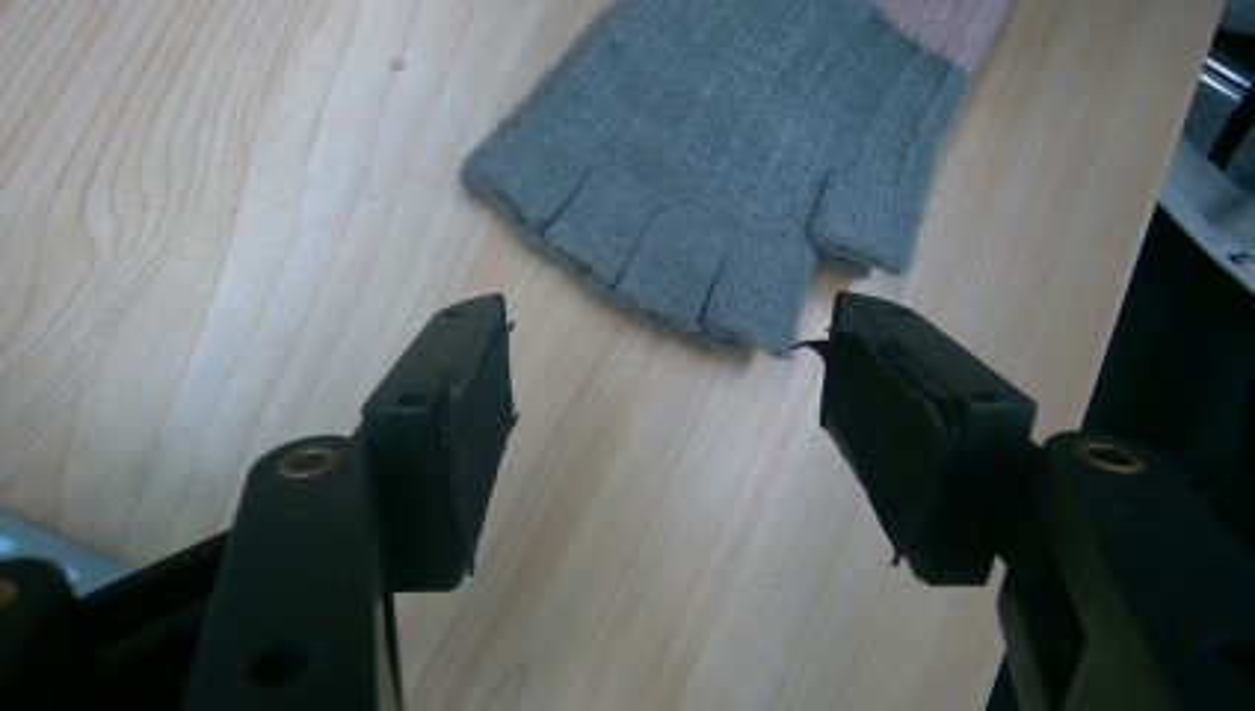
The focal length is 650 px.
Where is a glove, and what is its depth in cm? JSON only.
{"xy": [732, 149], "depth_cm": 19.5}
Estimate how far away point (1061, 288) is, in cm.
20.4
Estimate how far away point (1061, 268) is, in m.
0.205
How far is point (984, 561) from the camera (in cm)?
8.1
